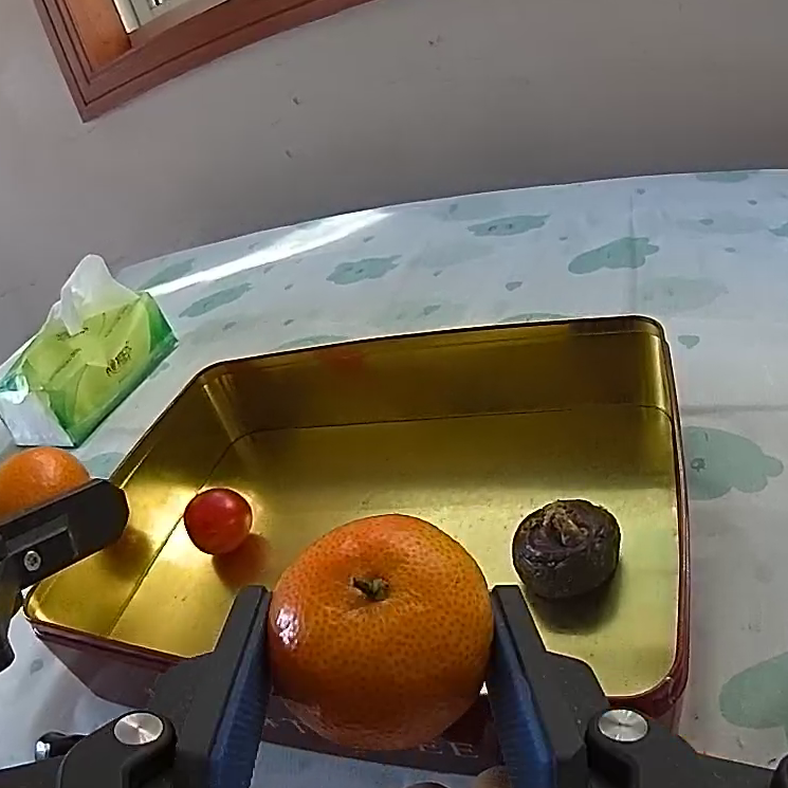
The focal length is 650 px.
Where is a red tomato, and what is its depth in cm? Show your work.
Pixel: (220, 518)
Edges: (193, 544), (242, 496)
Size in pixels = √((242 - 193)² + (544 - 496)²) = 69 px
True size ≈ 3.1 cm
Depth = focal length × true size / size in pixels = 650 × 3.1 / 69 = 29.2 cm
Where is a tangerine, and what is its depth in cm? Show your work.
Pixel: (379, 614)
Edges: (269, 631), (492, 631)
Size in pixels = 492 - 269 = 223 px
True size ≈ 3.6 cm
Depth = focal length × true size / size in pixels = 650 × 3.6 / 223 = 10.5 cm
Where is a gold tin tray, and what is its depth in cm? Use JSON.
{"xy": [466, 432], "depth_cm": 31.1}
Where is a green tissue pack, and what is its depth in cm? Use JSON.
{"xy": [103, 336], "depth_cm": 45.3}
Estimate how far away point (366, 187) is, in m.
0.755
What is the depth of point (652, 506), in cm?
23.8
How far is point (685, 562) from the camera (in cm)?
15.6
